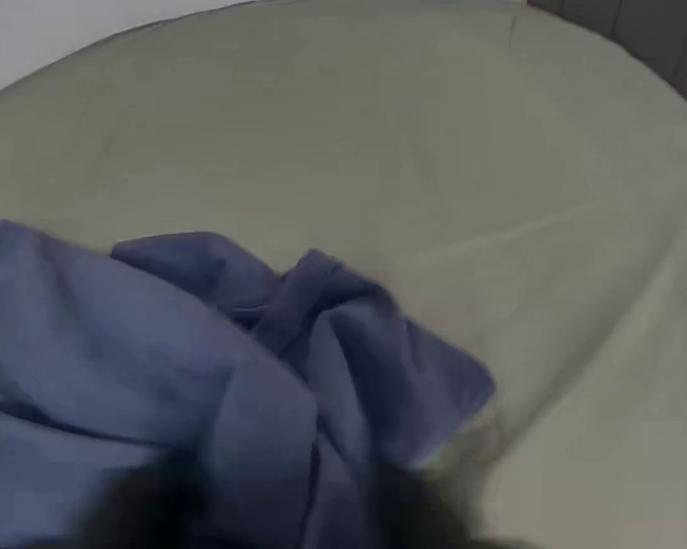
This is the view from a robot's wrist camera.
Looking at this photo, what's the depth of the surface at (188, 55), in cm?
42.4
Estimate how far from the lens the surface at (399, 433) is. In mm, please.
167
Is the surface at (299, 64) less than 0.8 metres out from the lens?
Yes
